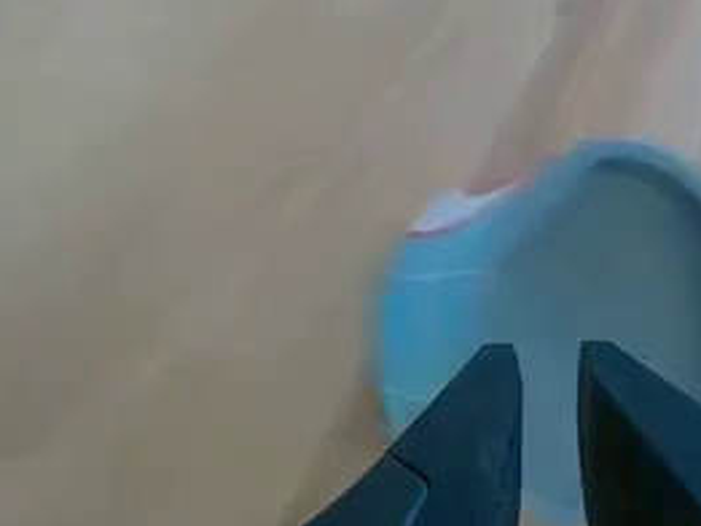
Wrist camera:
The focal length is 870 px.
For point [60, 218] versus point [511, 473], closer to the camera is point [511, 473].
The range from the camera to point [87, 119] is 14 centimetres.
The distance separating point [205, 22] and point [307, 403] is roughly 7 centimetres.
Seen from the camera, point [205, 22] lies at a depth of 15 centimetres.
Going straight from point [670, 358] to point [60, 218] covers 10 centimetres.
Looking through the camera, point [670, 358] is about 15 centimetres away.
Looking through the camera, point [205, 497] is about 14 centimetres away.
Measured from the camera, point [307, 403] is 15 centimetres away.
